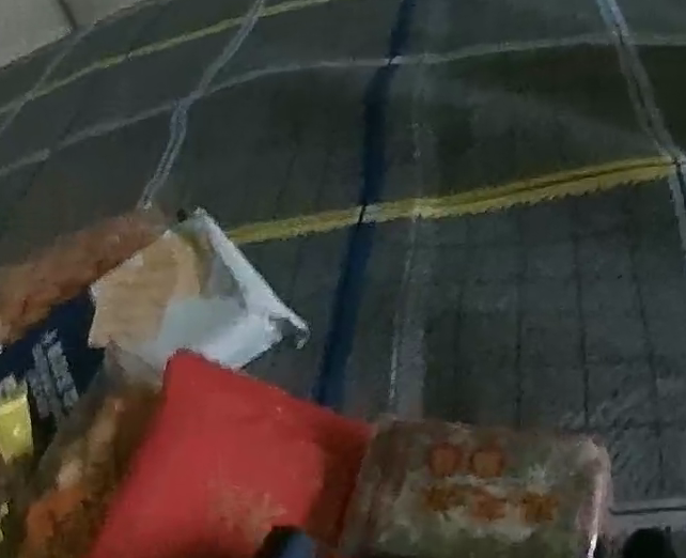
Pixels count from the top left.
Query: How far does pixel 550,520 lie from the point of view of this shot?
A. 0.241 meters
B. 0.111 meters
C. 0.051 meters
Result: B
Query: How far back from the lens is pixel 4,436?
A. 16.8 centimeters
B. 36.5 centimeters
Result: A
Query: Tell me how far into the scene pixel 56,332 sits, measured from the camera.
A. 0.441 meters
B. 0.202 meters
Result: B
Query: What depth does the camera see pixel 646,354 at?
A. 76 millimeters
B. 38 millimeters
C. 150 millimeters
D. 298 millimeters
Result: C
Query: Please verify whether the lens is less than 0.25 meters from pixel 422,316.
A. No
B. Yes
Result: B
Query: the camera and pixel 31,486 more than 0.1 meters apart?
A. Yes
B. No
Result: A
